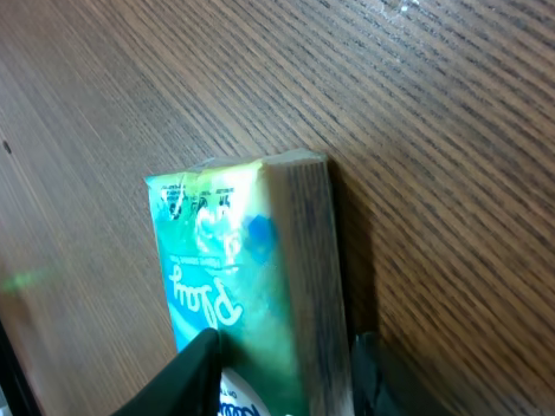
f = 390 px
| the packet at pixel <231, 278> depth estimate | 85 millimeters |
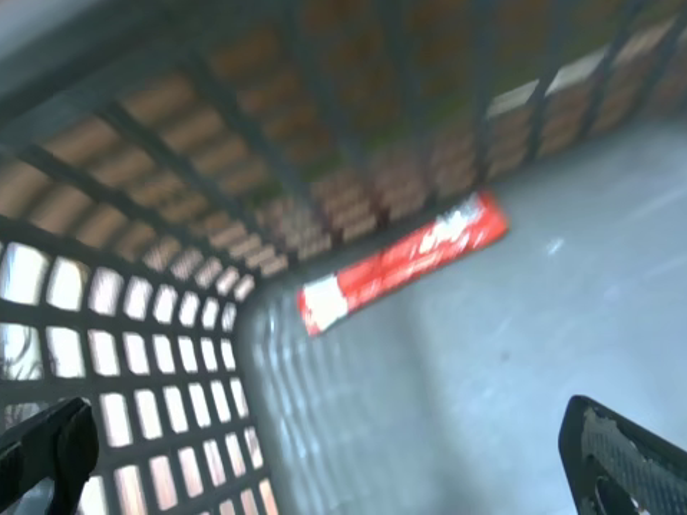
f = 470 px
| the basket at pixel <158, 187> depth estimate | 199 millimeters |
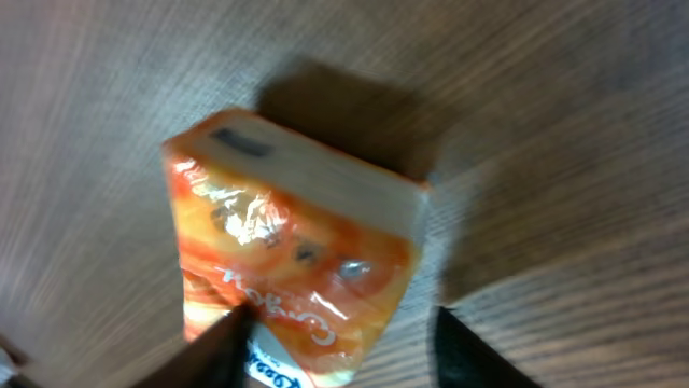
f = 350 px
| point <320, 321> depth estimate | 75 millimeters |
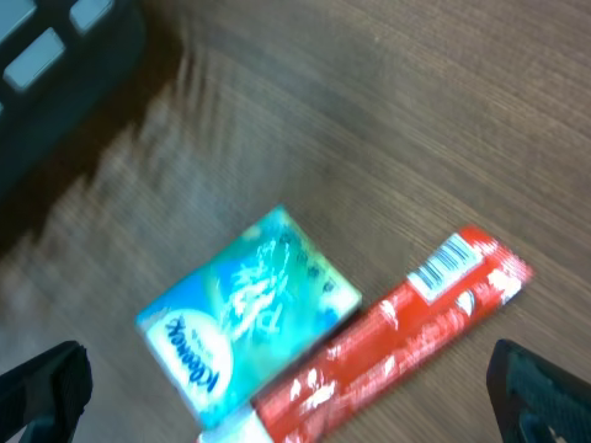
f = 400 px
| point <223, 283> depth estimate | 152 millimeters |
